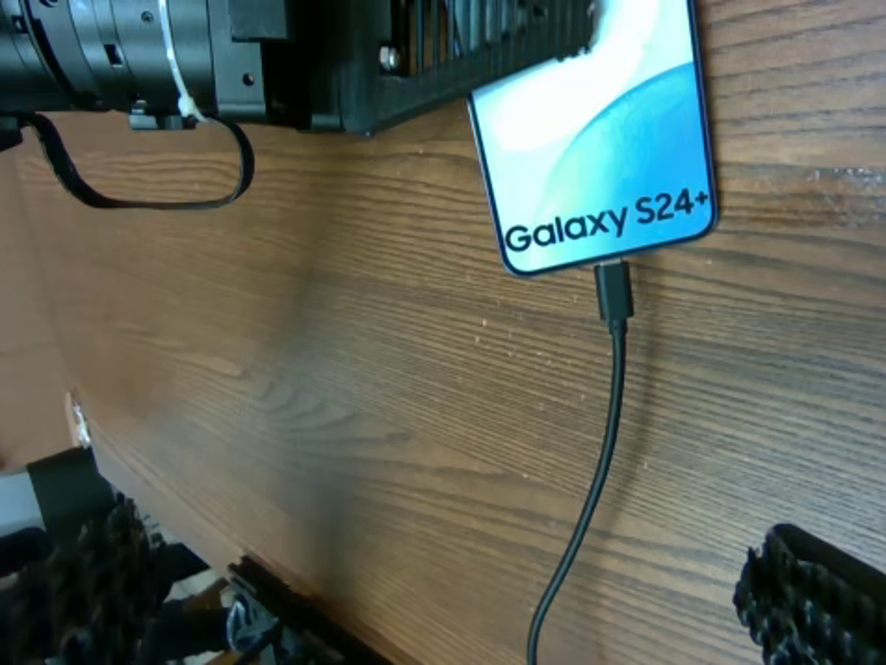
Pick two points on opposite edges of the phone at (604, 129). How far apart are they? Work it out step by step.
True span ~ 7.8 cm
Edges: (480, 154), (704, 110)
Span in the image = sqrt((704 - 480)**2 + (154 - 110)**2) = 228 px
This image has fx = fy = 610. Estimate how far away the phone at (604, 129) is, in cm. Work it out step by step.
Distance = focal length * true span / span in the image = 610 * 7.8 / 228 = 20.9 cm
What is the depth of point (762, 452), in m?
0.22
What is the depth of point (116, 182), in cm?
53.3
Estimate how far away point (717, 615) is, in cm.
25.2
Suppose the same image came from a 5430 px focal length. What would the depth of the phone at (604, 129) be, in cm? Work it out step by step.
Distance = focal length * true span / span in the image = 5430 * 7.8 / 228 = 185.8 cm
